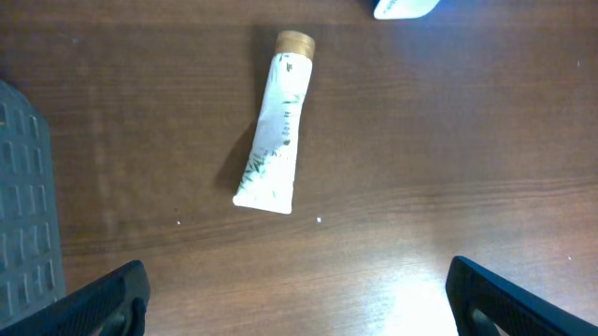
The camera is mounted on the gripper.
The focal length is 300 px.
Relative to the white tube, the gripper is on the right.
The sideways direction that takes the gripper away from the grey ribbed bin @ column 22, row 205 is right.
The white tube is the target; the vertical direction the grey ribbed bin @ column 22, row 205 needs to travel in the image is up.
